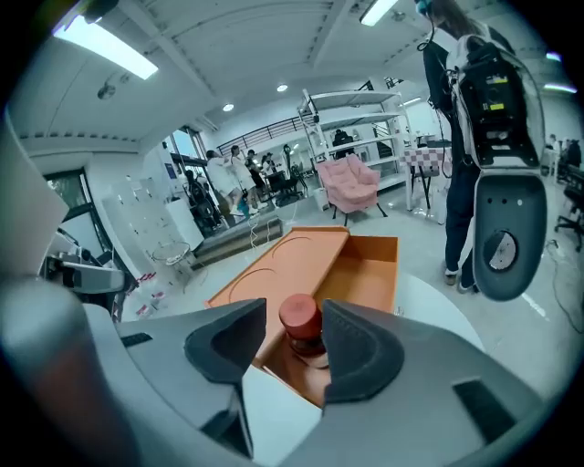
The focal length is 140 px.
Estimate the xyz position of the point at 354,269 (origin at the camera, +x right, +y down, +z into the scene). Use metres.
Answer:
(0.121, 0.073, 0.253)

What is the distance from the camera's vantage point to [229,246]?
2360mm

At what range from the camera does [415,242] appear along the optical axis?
1.09 meters

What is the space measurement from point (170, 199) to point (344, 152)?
4.16 meters

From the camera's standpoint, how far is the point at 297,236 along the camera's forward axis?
1.016ft

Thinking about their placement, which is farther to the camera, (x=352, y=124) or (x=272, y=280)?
(x=352, y=124)

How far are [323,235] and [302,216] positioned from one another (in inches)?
99.10

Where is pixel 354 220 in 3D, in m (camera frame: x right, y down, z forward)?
(0.882, -0.173, 1.877)

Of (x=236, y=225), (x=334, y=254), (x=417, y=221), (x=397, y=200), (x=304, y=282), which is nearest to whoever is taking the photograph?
(x=304, y=282)

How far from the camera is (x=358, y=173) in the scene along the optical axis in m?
1.78

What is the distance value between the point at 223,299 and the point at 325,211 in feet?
8.42

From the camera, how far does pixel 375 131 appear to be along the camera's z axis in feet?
13.28

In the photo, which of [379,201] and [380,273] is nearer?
[380,273]

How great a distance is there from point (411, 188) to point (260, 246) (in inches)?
92.05

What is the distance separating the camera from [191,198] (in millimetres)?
3339

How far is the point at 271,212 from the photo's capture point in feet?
9.50

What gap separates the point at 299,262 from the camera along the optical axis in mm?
229

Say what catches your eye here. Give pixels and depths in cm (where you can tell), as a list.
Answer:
- box (366,275): 23.1 cm
- small bottle (299,317)
